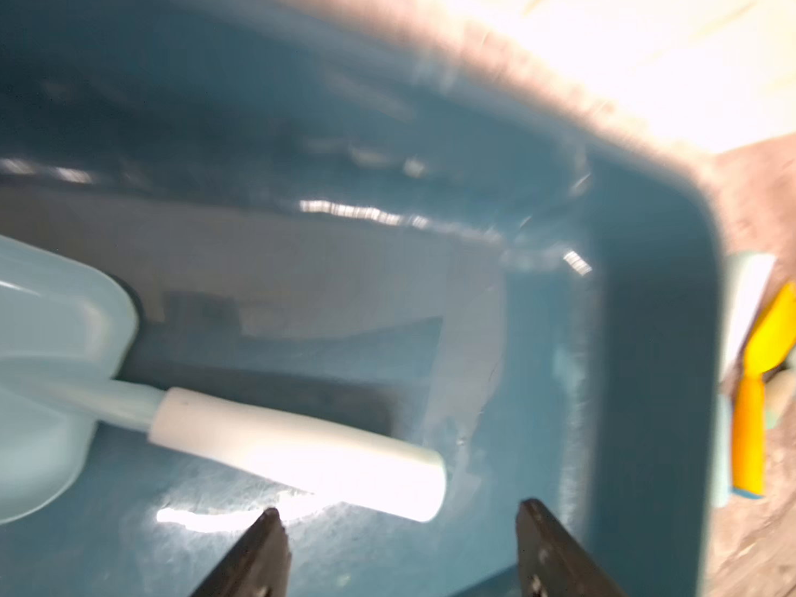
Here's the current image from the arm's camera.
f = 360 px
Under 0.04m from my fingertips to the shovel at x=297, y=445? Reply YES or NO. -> NO
